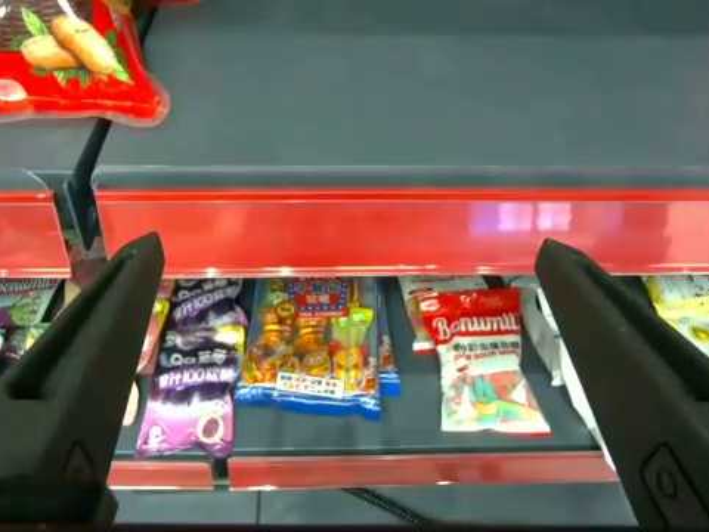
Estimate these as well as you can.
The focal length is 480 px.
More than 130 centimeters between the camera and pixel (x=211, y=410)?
no
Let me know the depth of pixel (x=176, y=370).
~54 centimeters
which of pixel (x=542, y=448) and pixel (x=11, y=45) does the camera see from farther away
pixel (x=542, y=448)
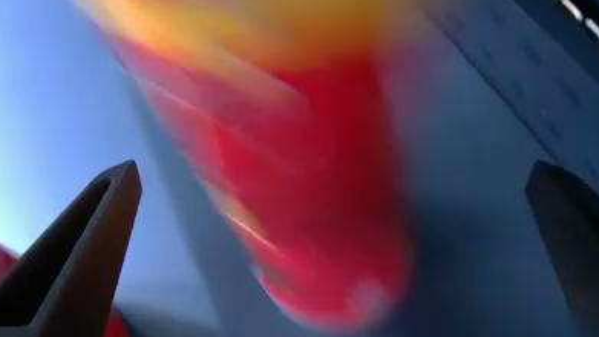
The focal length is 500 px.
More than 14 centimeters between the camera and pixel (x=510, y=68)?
yes
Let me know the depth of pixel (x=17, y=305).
~8 centimeters
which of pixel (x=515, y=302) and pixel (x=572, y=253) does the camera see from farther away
pixel (x=515, y=302)
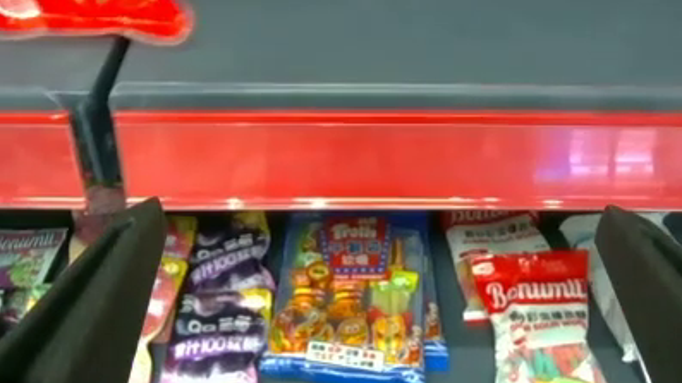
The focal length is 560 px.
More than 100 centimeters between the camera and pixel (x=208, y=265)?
no
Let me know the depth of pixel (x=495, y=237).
~63 centimeters
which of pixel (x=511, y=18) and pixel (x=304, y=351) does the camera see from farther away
pixel (x=304, y=351)
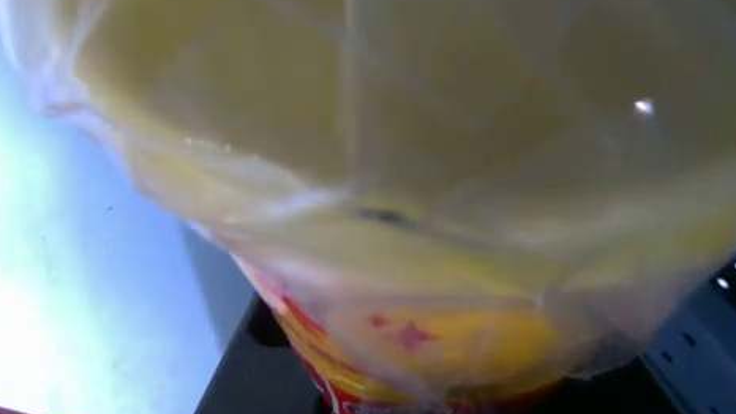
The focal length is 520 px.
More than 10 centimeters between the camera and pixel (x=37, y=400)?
yes
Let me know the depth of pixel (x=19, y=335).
~26 centimeters
